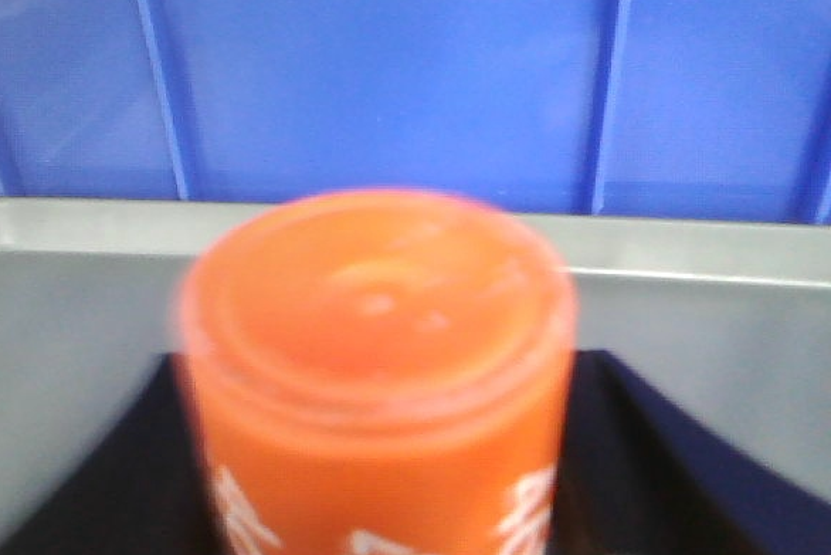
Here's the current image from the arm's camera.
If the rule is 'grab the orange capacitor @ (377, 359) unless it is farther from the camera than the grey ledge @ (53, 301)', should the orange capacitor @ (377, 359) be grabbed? yes
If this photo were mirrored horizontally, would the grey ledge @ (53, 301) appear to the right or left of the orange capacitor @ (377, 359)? right
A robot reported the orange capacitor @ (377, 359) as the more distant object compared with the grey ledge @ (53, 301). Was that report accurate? no
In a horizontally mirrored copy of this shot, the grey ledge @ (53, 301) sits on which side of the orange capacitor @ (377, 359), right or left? right
